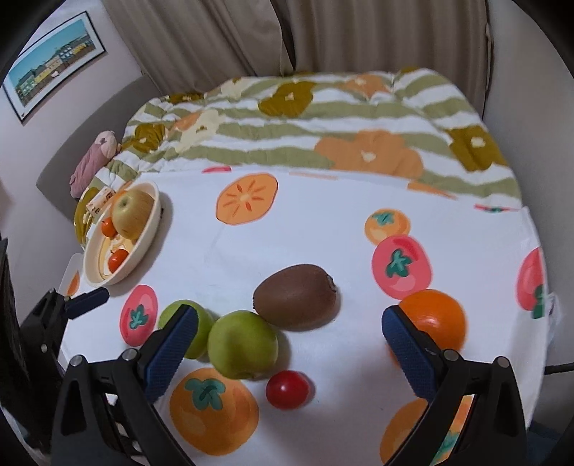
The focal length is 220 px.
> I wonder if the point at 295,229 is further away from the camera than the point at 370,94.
no
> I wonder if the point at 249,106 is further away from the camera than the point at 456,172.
yes
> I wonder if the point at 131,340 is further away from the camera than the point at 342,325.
yes
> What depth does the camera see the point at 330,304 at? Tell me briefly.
The depth is 15.8 centimetres.
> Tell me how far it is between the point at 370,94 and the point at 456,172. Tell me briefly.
~49.3 centimetres
